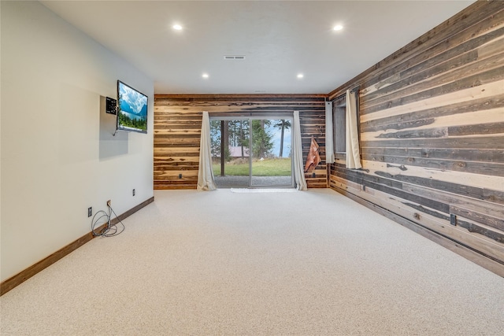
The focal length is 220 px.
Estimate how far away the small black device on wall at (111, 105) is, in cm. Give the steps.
Edges: (110, 97), (110, 114)
True size ≈ 22.6 cm
Size in pixels = 114 - 97 = 17 px
Depth = focal length × true size / size in pixels = 220 × 22.6 / 17 = 292.5 cm
